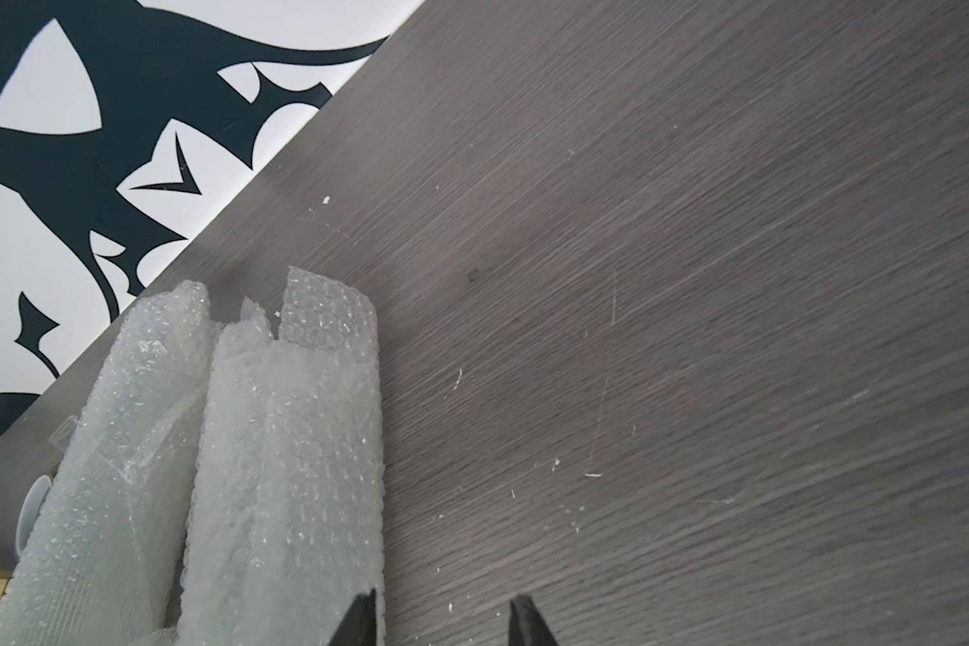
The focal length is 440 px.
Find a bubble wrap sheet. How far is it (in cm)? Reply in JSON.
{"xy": [283, 540], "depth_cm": 20.7}
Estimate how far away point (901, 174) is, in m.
0.167
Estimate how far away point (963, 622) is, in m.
0.131
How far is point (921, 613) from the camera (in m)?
0.136
